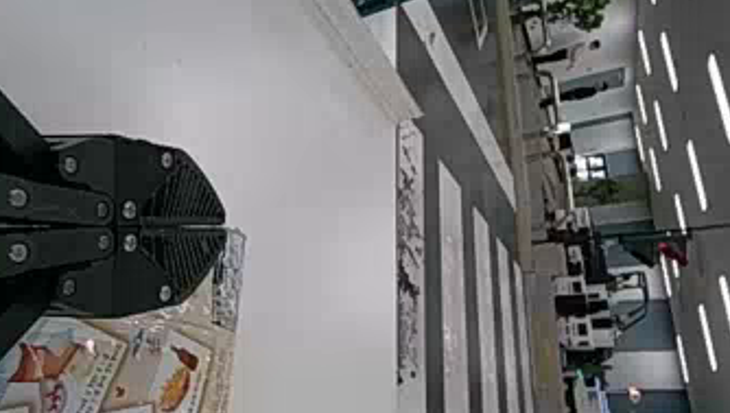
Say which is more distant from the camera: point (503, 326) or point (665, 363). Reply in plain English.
Of point (503, 326) and point (665, 363), the camera is farther from point (665, 363).
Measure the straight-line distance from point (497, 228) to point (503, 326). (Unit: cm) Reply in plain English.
Point (497, 228) and point (503, 326) are 107 centimetres apart.
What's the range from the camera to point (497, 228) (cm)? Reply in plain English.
The distance from the camera to point (497, 228) comes out to 515 centimetres.
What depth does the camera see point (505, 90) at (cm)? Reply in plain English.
Relative to the camera, point (505, 90) sits at a depth of 710 centimetres.
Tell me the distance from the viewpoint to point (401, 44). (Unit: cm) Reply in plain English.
The depth at point (401, 44) is 315 centimetres.
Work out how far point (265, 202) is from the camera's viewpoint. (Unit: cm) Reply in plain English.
Point (265, 202) appears at a camera distance of 40 centimetres.
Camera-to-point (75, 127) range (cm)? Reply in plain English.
The estimated depth of point (75, 127) from the camera is 27 centimetres.
